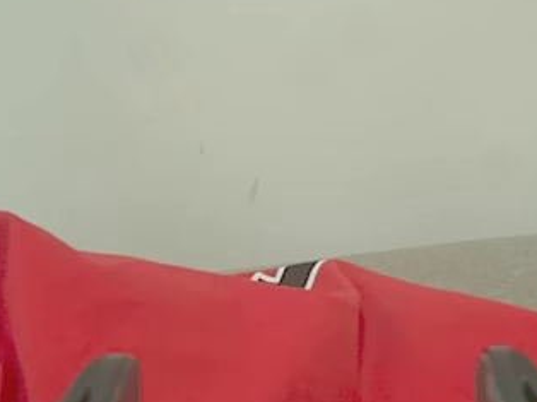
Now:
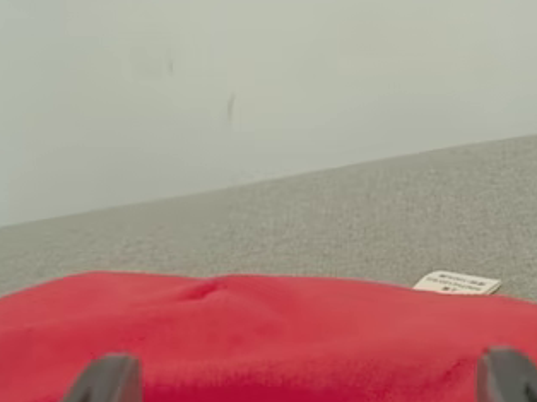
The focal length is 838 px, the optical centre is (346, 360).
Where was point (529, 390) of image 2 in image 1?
on the gripper
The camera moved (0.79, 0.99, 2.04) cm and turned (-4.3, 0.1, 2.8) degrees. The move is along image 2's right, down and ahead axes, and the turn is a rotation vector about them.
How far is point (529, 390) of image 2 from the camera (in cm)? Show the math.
Match in image 1: it moves with the camera, so can't triangulate
Depth ~ 10.2 cm
